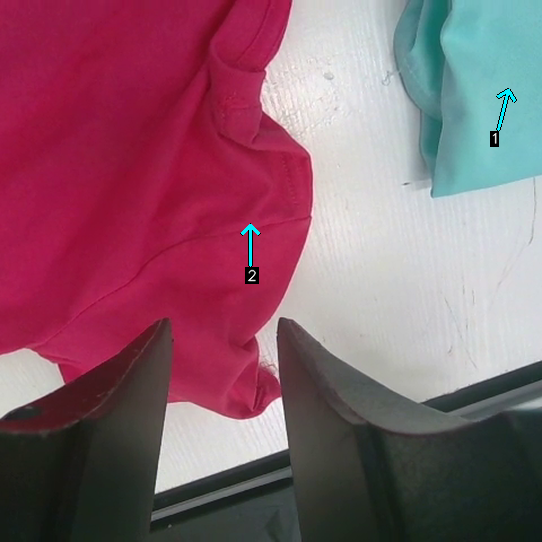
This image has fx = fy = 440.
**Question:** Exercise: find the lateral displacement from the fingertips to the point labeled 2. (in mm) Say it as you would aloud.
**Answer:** Fifteen millimetres to the right

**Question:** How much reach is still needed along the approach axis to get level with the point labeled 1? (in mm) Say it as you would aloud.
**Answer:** One hundred thirty-nine millimetres

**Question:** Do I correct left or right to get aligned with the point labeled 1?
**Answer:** Right

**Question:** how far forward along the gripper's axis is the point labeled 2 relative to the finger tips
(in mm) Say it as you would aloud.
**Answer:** One hundred twelve millimetres

